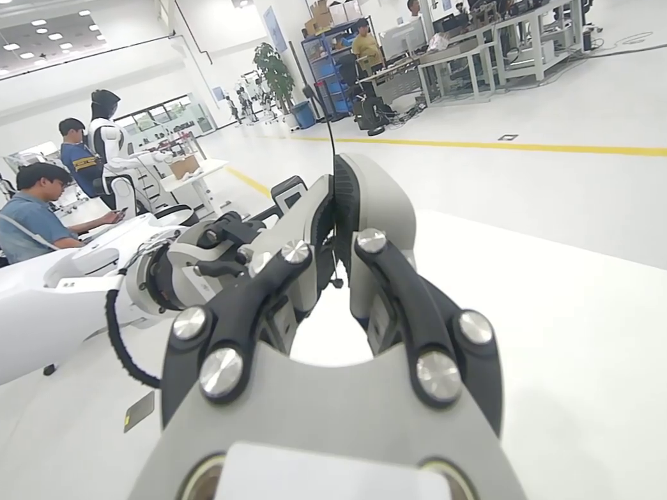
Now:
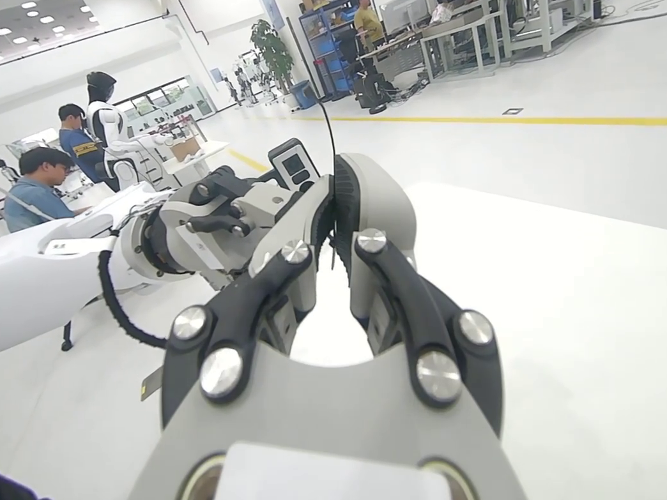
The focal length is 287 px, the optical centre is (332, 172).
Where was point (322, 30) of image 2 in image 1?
[323, 54]
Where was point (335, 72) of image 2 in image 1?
[335, 94]
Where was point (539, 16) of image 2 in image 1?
[532, 47]
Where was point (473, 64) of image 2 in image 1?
[469, 90]
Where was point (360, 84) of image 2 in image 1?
[359, 106]
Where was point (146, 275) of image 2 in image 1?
[148, 311]
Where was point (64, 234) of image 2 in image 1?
[70, 266]
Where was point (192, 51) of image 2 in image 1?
[196, 70]
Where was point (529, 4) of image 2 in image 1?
[522, 35]
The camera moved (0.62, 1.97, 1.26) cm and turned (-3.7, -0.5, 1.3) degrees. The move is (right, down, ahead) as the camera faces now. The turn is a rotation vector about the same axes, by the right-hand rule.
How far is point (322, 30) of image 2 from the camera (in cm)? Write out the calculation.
In image 1: (323, 54)
Lens distortion: small
Corrected for the turn = (323, 54) rotated by (3.7, 0.5, -1.3) degrees = (322, 32)
Disparity in y = 32 - 30 = 2 px, too small to triangulate
Depth by eye ~ 466.3 cm
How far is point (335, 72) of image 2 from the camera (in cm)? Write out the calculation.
In image 1: (335, 94)
Lens distortion: small
Corrected for the turn = (335, 94) rotated by (3.7, 0.5, -1.3) degrees = (336, 74)
Disparity in y = 74 - 72 = 2 px, too small to triangulate
Depth by eye ~ 493.4 cm
